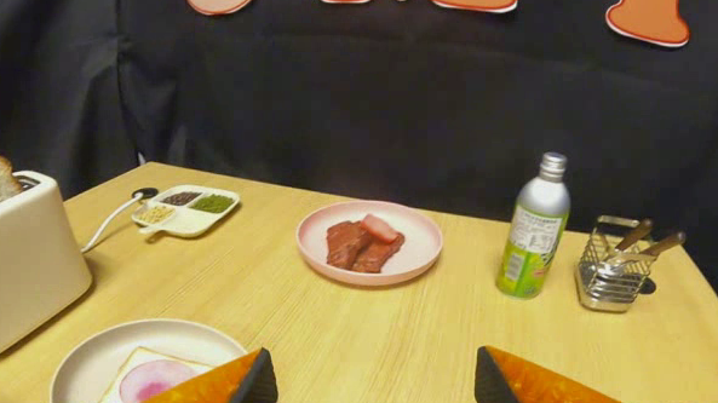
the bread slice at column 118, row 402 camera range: 23.4 centimetres
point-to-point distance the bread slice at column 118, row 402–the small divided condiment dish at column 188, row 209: 40.8 centimetres
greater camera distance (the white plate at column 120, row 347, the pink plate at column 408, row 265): the pink plate
